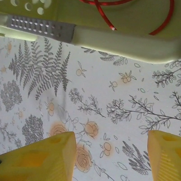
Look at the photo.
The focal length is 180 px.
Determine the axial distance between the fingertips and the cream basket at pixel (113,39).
0.9 centimetres
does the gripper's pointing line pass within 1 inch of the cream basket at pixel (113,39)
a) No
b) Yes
a) No
